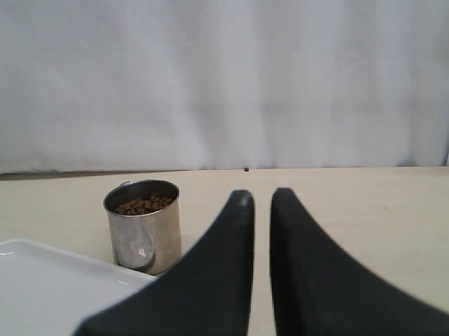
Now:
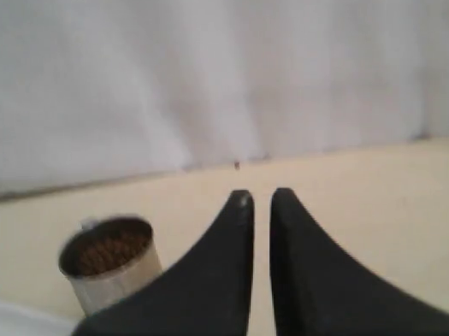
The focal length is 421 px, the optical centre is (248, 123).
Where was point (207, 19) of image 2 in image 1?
[236, 40]
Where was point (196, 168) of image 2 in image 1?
[211, 166]
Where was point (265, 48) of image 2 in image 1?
[280, 69]
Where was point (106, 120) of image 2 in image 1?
[142, 116]
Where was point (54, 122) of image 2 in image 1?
[100, 113]
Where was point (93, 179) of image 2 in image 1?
[123, 167]
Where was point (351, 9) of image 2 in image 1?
[353, 44]
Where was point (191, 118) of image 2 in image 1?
[212, 122]
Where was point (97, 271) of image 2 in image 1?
[131, 214]
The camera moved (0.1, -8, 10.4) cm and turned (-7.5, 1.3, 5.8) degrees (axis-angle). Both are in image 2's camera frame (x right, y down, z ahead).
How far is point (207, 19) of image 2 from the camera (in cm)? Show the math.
In image 1: (236, 40)
Lens distortion: small
Corrected for the turn = (236, 40) rotated by (7.5, -1.3, -5.8) degrees = (214, -17)
Shift in y = -17 - 19 = -36 px
Pixels from centre = -17 - 123 = -140 px
Depth = (focal length * move down - pixels from centre * move ahead) / shift = (421 * (-8) - (-140) * 10.4) / (-36) = (-3368 - (-1456)) / (-36) = -1912 / (-36) = 53.1 cm
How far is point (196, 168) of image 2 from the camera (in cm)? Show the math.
In image 1: (211, 166)
Lens distortion: small
Corrected for the turn = (211, 166) rotated by (7.5, -1.3, -5.8) degrees = (203, 115)
Shift in y = 115 - 168 = -53 px
Pixels from centre = 115 - 123 = -8 px
Depth = (focal length * move down - pixels from centre * move ahead) / shift = (421 * (-8) - (-8) * 10.4) / (-53) = (-3368 - (-83.2)) / (-53) = -3284.8 / (-53) = 62.0 cm
